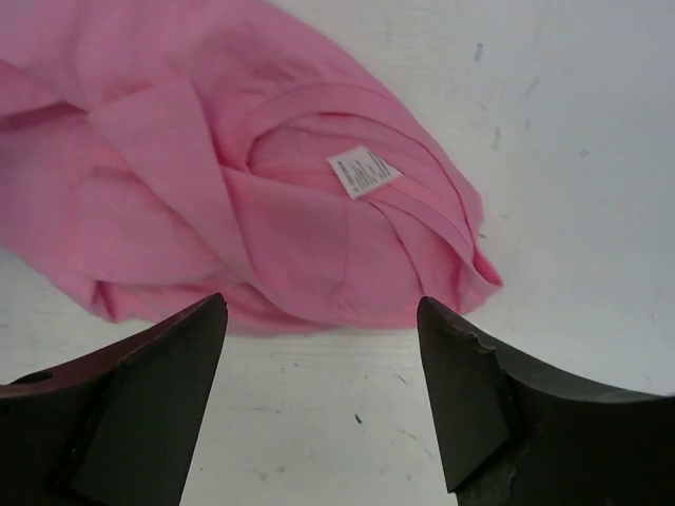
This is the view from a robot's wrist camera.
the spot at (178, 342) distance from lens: 10.6 cm
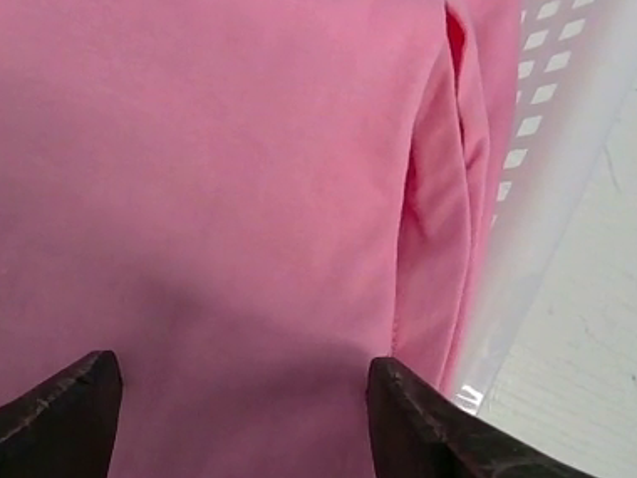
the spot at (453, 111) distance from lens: 16.9 cm
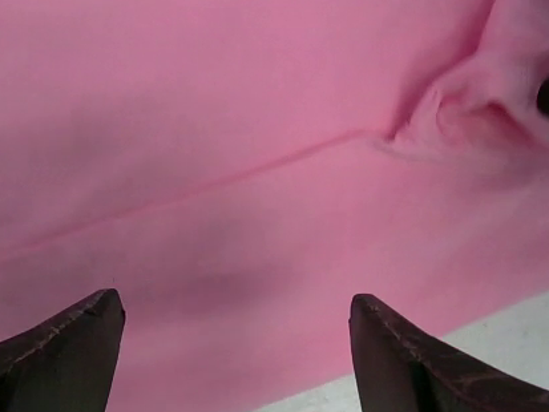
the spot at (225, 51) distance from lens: 19.4 cm
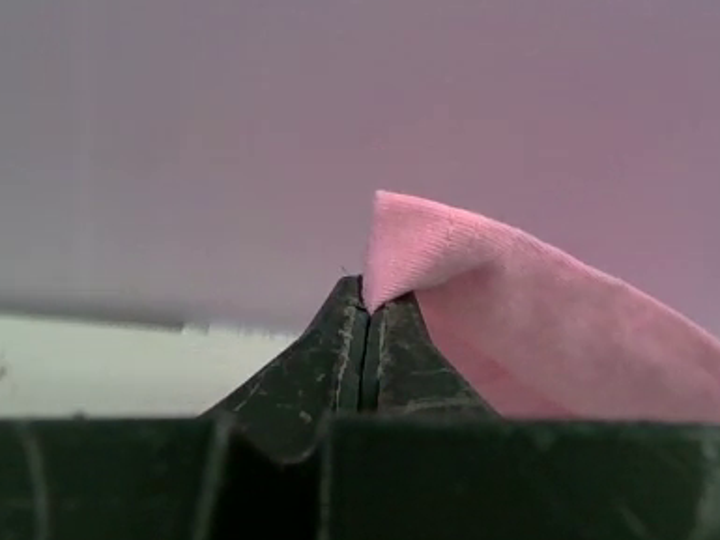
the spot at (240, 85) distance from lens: 44.9 cm
